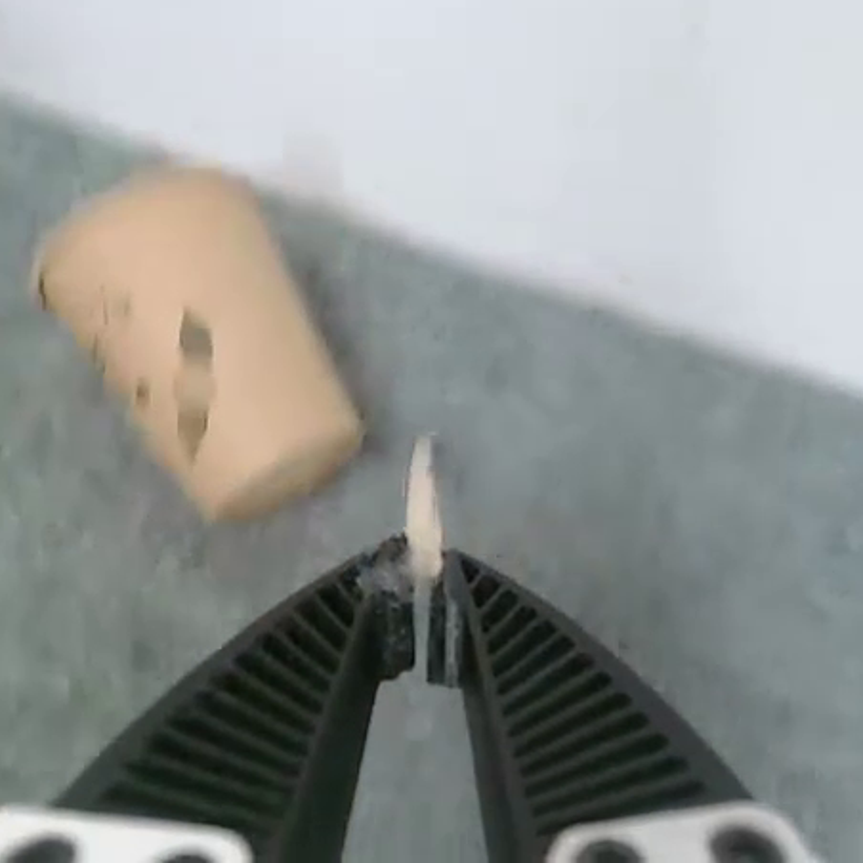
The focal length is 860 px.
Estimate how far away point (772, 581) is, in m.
0.326
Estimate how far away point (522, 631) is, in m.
0.104
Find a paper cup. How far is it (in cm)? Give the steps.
Location: (167, 279)
Endpoints: (117, 189), (275, 505)
Apparent span = √((275 − 117)² + (505 − 189)²) = 353 px
Actual span ≈ 10.4 cm
Distance from the camera = focal length × actual span / apparent span = 860 × 10.4 / 353 = 25.3 cm
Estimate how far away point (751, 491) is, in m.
0.343
